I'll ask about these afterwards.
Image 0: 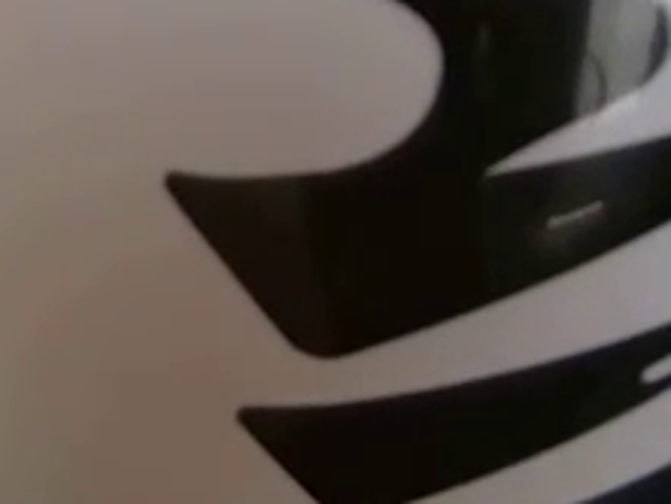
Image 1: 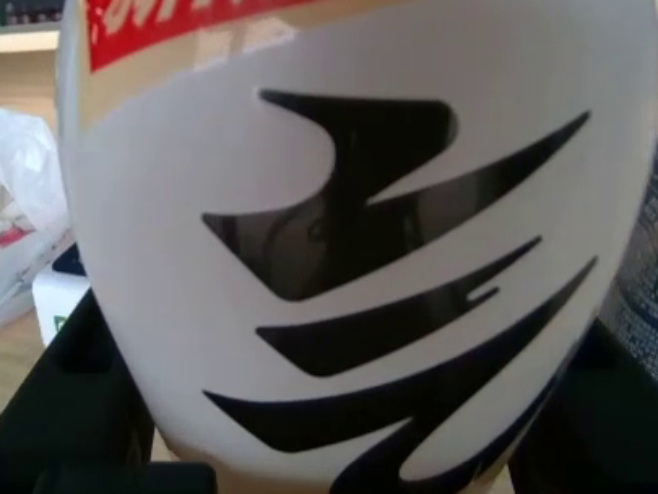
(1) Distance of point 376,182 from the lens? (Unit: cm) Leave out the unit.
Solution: 5.3
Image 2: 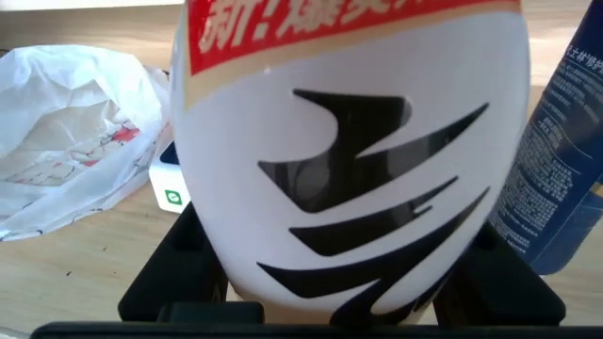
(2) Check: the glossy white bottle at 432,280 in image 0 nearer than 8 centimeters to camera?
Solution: yes
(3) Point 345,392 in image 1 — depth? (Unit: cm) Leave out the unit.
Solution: 6.4
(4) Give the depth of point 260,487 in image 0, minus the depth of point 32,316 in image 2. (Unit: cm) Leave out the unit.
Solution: -18.1
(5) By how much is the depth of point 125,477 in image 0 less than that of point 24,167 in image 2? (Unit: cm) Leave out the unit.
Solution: 35.5
